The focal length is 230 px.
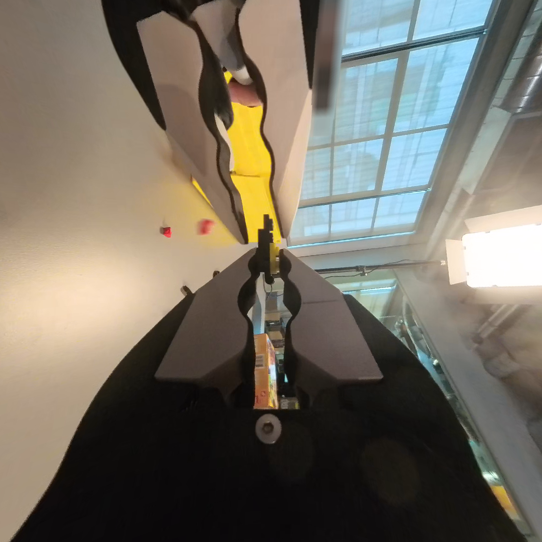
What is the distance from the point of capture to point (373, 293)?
15.822ft

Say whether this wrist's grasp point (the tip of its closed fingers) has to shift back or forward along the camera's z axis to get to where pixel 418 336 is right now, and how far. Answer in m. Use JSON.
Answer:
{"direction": "forward", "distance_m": 3.505}

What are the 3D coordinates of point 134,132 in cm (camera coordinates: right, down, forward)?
(-12.9, -13.1, 21.6)

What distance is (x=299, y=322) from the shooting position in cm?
8.2

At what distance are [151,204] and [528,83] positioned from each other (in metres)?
2.90

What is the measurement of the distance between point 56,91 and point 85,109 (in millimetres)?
19

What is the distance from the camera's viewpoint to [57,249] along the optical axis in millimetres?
135

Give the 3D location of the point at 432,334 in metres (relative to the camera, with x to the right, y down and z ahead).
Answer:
(2.037, 0.797, 2.872)

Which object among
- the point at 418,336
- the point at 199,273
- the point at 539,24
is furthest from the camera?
the point at 418,336

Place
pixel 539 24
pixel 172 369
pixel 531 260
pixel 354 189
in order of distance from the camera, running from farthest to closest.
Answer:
pixel 354 189, pixel 539 24, pixel 531 260, pixel 172 369

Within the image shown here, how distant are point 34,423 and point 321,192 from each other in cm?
342.4

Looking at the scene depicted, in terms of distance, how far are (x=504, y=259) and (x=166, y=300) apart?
3.614ft

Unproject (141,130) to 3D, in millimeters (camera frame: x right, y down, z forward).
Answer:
(-129, -139, 225)

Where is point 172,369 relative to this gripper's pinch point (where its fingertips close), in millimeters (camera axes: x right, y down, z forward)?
(-29, 42, -87)

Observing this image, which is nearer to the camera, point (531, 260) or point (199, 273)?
point (199, 273)

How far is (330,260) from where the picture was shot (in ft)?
12.46

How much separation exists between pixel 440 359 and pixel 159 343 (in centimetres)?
344.0

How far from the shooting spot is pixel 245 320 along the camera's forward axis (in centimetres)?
8.3

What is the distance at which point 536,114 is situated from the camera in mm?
1761

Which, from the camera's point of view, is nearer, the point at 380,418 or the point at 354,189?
the point at 380,418

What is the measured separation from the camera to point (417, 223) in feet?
11.64

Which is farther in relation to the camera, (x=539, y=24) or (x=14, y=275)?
(x=539, y=24)

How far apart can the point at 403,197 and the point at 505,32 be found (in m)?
1.66

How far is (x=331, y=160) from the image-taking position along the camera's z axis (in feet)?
9.54

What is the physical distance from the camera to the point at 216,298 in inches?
3.69

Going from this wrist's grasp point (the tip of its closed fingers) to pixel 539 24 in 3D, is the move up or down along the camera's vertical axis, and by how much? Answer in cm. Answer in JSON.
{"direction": "up", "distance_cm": 170.3}

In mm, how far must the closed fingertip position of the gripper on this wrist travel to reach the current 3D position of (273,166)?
60
